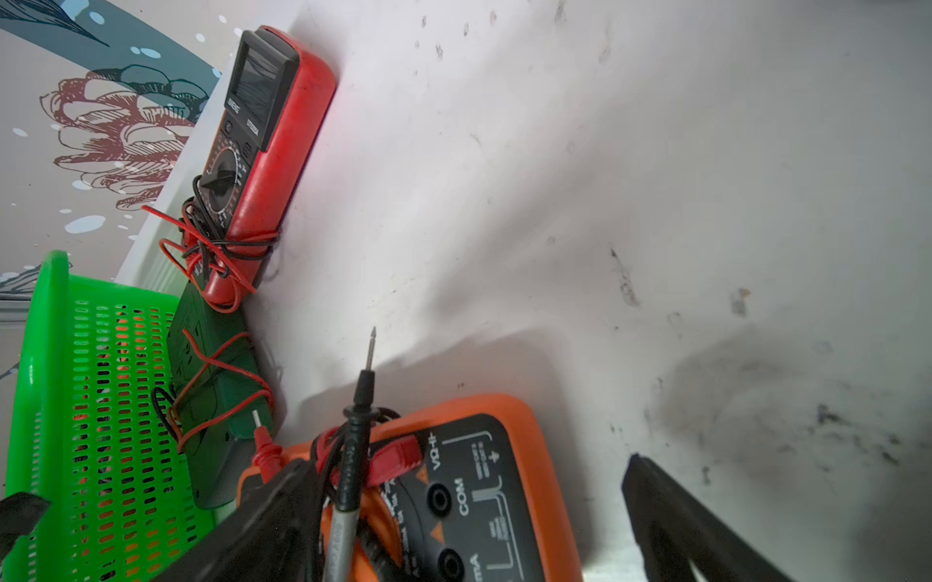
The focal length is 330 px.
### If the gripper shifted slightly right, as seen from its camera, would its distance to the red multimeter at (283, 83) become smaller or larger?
larger

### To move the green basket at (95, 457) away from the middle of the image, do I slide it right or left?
left

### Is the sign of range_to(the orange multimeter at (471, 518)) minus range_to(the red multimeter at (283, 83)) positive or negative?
negative

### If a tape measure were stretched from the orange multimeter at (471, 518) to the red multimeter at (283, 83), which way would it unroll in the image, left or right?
left

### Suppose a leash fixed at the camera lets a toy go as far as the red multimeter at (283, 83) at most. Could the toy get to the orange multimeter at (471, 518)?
yes

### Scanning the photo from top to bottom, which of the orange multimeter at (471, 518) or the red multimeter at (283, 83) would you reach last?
the orange multimeter

